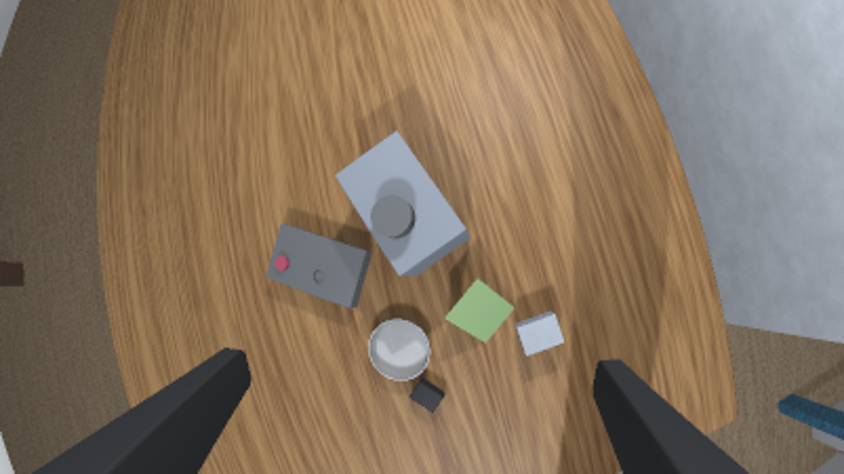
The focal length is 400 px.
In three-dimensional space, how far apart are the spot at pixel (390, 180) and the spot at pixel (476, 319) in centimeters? 15.1 cm
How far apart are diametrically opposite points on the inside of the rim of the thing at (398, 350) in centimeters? 6.0 cm
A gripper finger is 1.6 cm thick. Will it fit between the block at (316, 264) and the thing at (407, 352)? Yes
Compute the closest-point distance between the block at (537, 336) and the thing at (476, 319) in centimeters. 1.0 cm
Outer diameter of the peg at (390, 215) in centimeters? 3.4 cm
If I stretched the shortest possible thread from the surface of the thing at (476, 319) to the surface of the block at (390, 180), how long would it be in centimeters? 3.7 cm
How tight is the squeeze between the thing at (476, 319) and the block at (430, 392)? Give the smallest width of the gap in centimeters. 6.6 cm
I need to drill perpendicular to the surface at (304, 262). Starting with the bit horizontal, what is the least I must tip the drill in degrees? 89°
